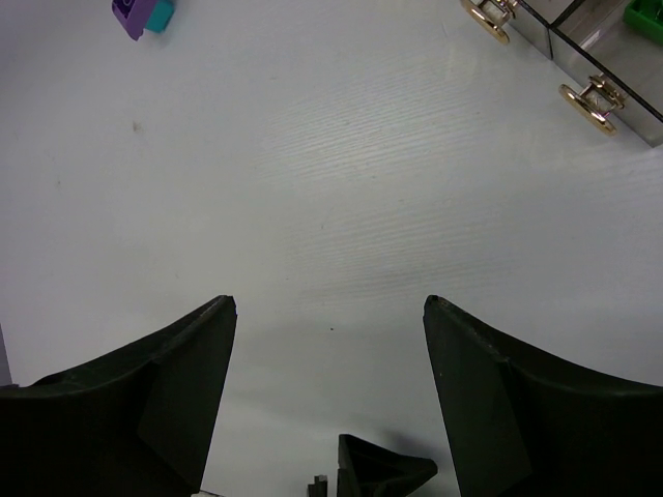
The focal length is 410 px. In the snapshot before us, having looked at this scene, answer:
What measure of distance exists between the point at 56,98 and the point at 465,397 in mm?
649

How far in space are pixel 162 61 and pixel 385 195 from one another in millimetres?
297

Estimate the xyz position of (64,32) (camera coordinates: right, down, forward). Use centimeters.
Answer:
(-34.0, -27.7, 52.2)

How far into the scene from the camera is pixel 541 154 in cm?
26.5

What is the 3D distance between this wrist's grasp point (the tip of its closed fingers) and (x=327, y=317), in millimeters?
219

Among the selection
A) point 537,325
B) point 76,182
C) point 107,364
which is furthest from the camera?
point 76,182

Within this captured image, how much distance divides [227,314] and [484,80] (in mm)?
240

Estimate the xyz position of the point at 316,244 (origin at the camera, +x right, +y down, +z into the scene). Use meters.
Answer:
(-0.010, -0.002, 0.361)

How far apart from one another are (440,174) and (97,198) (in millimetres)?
442

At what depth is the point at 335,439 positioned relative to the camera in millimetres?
375

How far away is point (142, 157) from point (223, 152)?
12.9cm

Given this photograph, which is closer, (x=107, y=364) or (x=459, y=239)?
(x=107, y=364)

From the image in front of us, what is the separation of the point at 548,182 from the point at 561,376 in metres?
0.23

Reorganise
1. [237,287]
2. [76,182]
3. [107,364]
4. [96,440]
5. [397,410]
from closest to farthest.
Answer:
[96,440]
[107,364]
[397,410]
[237,287]
[76,182]

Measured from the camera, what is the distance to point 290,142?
0.36 metres

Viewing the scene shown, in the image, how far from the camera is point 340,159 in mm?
339

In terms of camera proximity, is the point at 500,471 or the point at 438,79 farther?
the point at 438,79

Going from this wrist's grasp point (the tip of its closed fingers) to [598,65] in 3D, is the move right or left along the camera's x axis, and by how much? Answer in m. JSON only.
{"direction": "right", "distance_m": 0.129}

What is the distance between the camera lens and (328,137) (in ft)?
1.12

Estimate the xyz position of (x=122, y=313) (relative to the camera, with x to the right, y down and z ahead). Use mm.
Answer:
(-265, 86, 525)

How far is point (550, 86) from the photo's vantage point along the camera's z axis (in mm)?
257

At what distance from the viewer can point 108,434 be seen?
6.7cm

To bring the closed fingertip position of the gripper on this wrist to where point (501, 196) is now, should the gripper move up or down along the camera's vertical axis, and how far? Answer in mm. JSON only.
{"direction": "up", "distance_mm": 56}

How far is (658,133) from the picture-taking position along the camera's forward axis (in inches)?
8.24

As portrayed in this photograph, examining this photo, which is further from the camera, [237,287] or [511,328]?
[237,287]

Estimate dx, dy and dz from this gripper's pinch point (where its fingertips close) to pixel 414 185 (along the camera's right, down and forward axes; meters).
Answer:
(0.066, -0.067, 0.161)

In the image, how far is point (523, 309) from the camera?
0.28m
